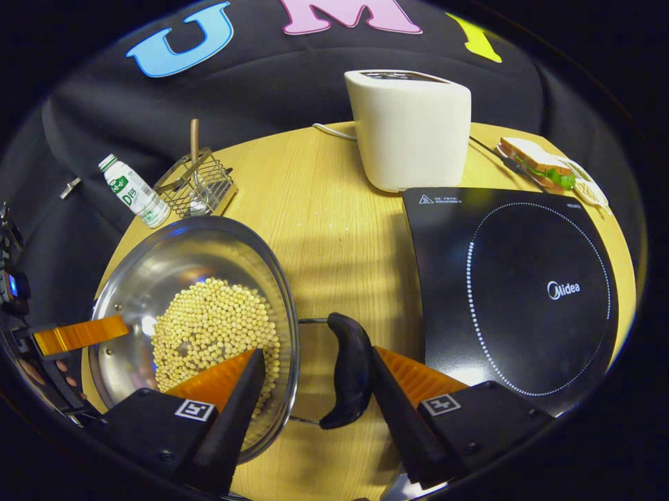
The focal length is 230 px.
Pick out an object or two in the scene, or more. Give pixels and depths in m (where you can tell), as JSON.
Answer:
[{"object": "pot", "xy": [191, 314], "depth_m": 0.213}, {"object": "induction cooktop", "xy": [519, 285]}]

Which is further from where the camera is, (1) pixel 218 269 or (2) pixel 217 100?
(2) pixel 217 100

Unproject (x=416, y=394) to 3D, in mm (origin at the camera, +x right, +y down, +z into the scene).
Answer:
(39, 72, 76)

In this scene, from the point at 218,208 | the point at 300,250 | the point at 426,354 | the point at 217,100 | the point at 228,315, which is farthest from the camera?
the point at 217,100

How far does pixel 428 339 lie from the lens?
5.11 inches

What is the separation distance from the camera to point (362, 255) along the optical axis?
0.241m

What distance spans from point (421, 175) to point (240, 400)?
0.283 meters

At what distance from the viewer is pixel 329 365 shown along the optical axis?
172 mm

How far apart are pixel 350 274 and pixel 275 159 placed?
32.6cm

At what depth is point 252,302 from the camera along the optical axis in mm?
210

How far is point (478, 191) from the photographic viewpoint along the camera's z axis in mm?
196

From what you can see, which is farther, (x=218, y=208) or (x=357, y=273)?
(x=218, y=208)

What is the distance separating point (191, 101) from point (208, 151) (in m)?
0.360

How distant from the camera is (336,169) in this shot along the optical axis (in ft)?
1.143

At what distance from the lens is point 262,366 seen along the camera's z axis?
0.400ft

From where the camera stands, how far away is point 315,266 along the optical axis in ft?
0.797

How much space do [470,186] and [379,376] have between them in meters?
0.294

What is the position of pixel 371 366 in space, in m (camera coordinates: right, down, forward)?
(0.023, 0.074, 0.111)
